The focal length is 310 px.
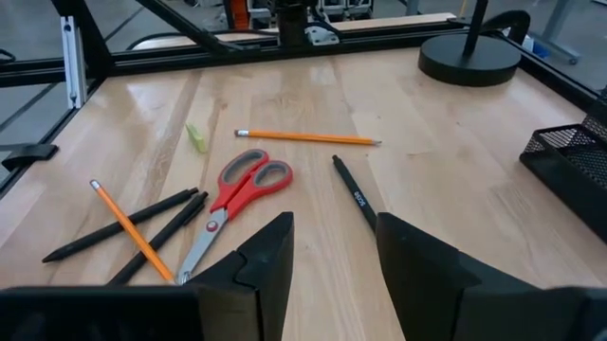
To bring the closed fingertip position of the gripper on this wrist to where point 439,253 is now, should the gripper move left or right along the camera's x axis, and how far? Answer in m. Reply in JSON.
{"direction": "right", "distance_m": 0.021}

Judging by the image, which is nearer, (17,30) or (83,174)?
(83,174)

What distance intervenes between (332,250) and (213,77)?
405 millimetres

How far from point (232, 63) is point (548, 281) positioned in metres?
0.550

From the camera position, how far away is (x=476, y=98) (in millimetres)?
438

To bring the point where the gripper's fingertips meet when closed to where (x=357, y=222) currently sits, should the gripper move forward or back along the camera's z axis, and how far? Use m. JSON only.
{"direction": "forward", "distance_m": 0.182}

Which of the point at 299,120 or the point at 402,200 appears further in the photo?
the point at 299,120

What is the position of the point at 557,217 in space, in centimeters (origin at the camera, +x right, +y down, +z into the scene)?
(23.4, 4.2, 28.2)

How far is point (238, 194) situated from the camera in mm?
315

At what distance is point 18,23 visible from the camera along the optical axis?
329.0 cm

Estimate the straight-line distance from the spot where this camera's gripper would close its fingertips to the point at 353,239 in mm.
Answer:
176

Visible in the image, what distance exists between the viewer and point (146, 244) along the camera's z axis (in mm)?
269

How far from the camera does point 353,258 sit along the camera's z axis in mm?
264

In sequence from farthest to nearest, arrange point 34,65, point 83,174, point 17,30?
1. point 17,30
2. point 34,65
3. point 83,174

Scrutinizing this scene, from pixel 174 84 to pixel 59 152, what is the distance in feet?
0.669

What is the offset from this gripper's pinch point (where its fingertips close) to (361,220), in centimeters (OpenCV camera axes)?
(4.4, 2.7, 18.4)

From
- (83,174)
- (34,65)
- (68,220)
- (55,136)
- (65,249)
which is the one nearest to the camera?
(65,249)

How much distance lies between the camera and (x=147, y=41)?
66.5 cm

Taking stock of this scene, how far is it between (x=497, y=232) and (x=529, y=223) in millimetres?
35

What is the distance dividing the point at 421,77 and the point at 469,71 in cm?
7.1

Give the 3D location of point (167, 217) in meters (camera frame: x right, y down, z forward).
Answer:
(-0.139, 0.046, 0.309)

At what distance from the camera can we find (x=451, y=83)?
472 millimetres

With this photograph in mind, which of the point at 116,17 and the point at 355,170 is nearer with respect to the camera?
the point at 355,170

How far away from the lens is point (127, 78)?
560 millimetres

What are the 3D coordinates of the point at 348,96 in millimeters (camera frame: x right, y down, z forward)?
(66, -115, 464)

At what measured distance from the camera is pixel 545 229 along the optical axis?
0.272 meters

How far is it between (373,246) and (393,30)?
19.47 inches
